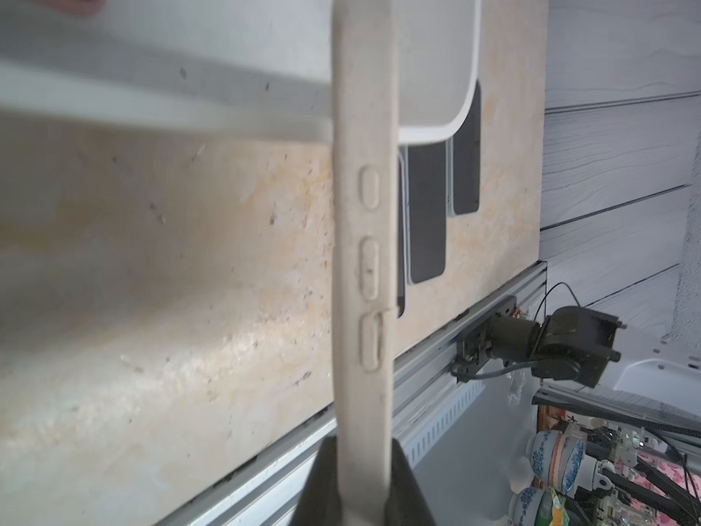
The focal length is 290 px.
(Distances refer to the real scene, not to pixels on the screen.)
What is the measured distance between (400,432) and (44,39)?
0.372m

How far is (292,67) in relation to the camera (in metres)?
0.198

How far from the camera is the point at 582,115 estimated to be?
565 mm

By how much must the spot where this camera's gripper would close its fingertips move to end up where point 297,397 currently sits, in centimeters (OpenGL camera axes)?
(-4.1, -4.5, -13.3)

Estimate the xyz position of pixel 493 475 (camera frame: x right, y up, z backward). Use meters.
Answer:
(0.267, -0.370, -0.536)

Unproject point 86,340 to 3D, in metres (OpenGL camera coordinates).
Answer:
(-0.126, -0.034, -0.138)

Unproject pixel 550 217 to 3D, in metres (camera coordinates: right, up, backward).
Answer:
(0.422, 0.090, -0.626)

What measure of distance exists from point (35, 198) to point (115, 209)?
0.026 m

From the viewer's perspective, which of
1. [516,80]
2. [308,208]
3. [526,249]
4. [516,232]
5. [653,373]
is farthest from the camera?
[526,249]

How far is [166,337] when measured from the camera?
0.161 meters

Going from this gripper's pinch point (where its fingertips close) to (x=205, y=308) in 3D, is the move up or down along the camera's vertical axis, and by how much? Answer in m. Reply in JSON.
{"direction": "up", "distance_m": 0.028}

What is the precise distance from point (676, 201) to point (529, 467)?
1.997 feet

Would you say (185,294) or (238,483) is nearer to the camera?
(185,294)

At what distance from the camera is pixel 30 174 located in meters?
0.122

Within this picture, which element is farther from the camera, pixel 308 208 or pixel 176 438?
pixel 308 208

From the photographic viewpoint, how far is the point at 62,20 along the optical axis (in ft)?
0.408

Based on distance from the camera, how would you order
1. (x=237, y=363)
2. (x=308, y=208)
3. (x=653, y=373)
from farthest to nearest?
(x=653, y=373), (x=308, y=208), (x=237, y=363)

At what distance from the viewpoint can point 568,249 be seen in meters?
0.622

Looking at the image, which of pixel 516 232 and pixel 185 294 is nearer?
pixel 185 294

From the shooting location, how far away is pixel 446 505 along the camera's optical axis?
16.26 inches

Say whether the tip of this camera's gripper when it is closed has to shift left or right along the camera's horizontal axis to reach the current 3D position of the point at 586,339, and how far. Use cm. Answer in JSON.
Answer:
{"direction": "right", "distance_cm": 27.7}

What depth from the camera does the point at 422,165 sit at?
0.303 m

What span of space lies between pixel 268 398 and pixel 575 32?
0.746 metres

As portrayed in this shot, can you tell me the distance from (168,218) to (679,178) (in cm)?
74.6

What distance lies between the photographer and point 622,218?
561 mm

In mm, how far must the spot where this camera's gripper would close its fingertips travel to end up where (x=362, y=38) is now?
99

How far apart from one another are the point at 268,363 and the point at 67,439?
105 millimetres
